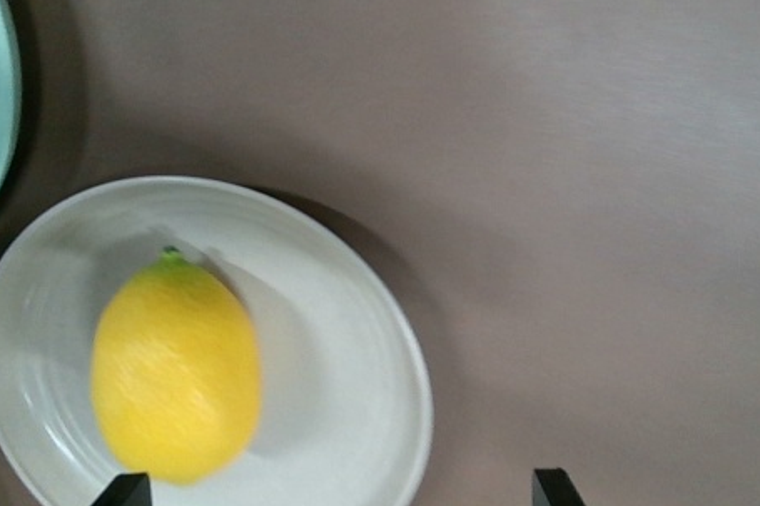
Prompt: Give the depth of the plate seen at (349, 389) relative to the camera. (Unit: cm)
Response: Roughly 27.0 cm.

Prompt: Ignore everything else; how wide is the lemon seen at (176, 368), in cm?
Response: Around 7.4 cm, I'd say.

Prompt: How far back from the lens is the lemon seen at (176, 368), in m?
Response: About 0.225 m from the camera.

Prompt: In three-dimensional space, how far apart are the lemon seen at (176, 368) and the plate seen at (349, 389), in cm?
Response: Roughly 7.5 cm in a straight line.

